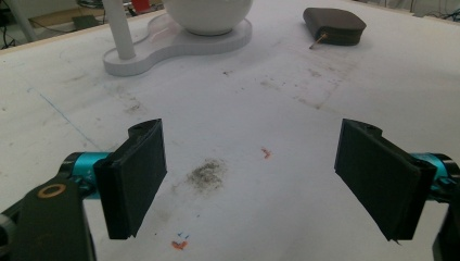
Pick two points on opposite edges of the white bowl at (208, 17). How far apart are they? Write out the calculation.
Actual size ~ 9.9 cm
Edge pixels: (173, 17), (243, 17)
Size in the image = 243 - 173 = 70 px
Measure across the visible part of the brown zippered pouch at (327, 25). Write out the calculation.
Actual size ~ 9.1 cm
Edge pixels: (306, 23), (362, 29)
Size in the image = sqrt((362 - 306)**2 + (29 - 23)**2) = 56 px
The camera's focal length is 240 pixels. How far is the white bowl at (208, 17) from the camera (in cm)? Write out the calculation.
Depth = focal length * actual size / size in the image = 240 * 9.9 / 70 = 33.9 cm
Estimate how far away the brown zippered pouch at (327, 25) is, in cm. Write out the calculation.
Depth = focal length * actual size / size in the image = 240 * 9.1 / 56 = 39.0 cm
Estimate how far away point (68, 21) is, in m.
2.00
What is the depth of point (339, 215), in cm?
16.1
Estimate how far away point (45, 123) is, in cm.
21.5
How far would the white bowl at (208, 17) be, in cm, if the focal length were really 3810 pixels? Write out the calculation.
Depth = focal length * actual size / size in the image = 3810 * 9.9 / 70 = 538.8 cm
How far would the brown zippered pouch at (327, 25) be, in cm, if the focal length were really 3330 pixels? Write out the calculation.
Depth = focal length * actual size / size in the image = 3330 * 9.1 / 56 = 541.1 cm
